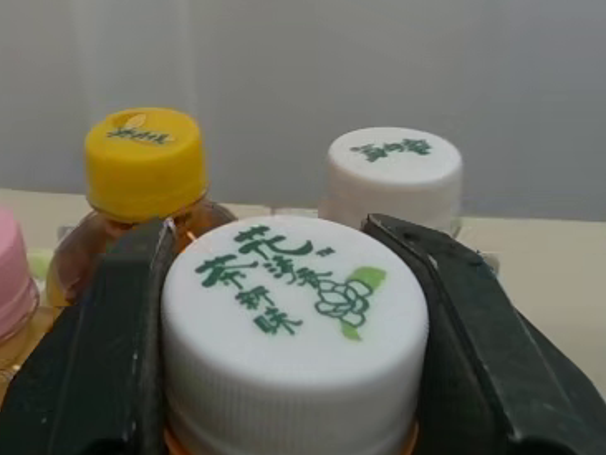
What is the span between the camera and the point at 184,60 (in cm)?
85.3

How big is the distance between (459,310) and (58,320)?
0.042m

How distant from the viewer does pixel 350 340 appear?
0.070 m

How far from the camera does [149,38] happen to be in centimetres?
83.6

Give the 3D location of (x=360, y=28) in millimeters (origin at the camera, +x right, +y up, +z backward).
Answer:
(74, 257, -839)

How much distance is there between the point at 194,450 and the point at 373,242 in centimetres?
3.3

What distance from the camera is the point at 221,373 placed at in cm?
6.7

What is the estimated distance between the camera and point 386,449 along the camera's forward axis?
2.89 inches

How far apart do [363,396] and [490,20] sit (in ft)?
2.813

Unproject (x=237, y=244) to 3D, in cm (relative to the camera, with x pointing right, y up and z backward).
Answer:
(-0.8, -0.2, -8.3)

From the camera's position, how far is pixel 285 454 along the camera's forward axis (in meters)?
0.069

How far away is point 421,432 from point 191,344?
28 millimetres

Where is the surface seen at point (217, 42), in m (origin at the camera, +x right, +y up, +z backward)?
(-0.112, 0.246, -0.842)

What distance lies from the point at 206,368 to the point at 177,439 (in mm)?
13

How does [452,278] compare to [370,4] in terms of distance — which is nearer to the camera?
[452,278]

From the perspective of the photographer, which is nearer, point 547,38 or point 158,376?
point 158,376

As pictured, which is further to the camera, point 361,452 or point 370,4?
point 370,4

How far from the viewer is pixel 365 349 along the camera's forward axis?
2.70 inches

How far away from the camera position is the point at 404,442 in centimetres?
7.6

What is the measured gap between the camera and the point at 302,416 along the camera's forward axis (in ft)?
0.218
